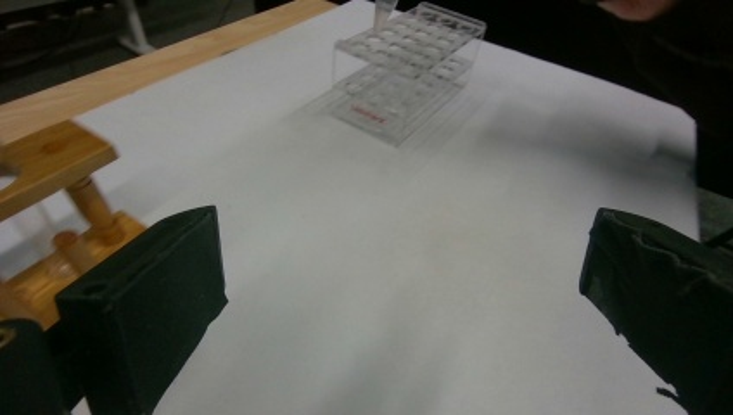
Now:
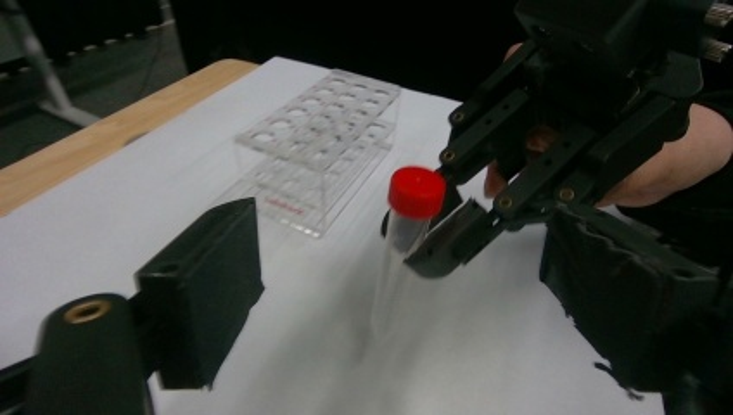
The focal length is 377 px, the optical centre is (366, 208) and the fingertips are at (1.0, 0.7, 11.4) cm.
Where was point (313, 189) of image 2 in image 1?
[399, 101]
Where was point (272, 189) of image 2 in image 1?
[360, 99]
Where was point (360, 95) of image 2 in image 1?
[446, 27]
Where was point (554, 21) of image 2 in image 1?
out of view
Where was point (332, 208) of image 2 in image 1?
[408, 125]
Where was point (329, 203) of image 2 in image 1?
[408, 119]
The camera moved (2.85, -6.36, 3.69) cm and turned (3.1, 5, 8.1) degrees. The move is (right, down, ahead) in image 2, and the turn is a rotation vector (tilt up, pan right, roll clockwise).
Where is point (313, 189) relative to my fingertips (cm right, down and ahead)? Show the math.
In image 1: (399, 101)
Lens distortion: small
Without the rotation = (399, 101) rotated by (-3.1, -5, -8.1) degrees = (352, 122)
Shift in y = 122 - 189 = -67 px
Pixels from centre = 122 - 208 = -86 px
Depth = (focal length · move down - pixels from centre · move ahead) / shift = (377 · (-6.36) - (-86) · 3.69) / (-67) = (-2397.72 - (-317.34)) / (-67) = -2080.38 / (-67) = 31.1 cm
Right of the camera = (x - centre x) · depth / focal length = (313 - 366) · 31.1 / 377 = -4.4 cm
Down from the camera = (y - centre y) · depth / focal length = (189 - 208) · 31.1 / 377 = -1.6 cm
Offset = (right, down, depth) - fingertips = (-4.4, -1.6, 31.1) - (1.0, 0.7, 11.4) = (-5.4, -2.3, 19.7) cm
Would closing now pinch that exact spot? no
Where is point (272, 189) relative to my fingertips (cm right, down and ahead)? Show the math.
In image 1: (360, 99)
Lens distortion: small
Without the rotation = (360, 99) rotated by (-3.1, -5, -8.1) degrees = (314, 124)
Shift in y = 124 - 189 = -65 px
Pixels from centre = 124 - 208 = -84 px
Depth = (focal length · move down - pixels from centre · move ahead) / shift = (377 · (-6.36) - (-84) · 3.69) / (-65) = (-2397.72 - (-309.96)) / (-65) = -2087.76 / (-65) = 32.1 cm
Right of the camera = (x - centre x) · depth / focal length = (272 - 366) · 32.1 / 377 = -8.0 cm
Down from the camera = (y - centre y) · depth / focal length = (189 - 208) · 32.1 / 377 = -1.6 cm
Offset = (right, down, depth) - fingertips = (-8.0, -1.6, 32.1) - (1.0, 0.7, 11.4) = (-9.0, -2.3, 20.7) cm
Would closing now pinch that exact spot? no
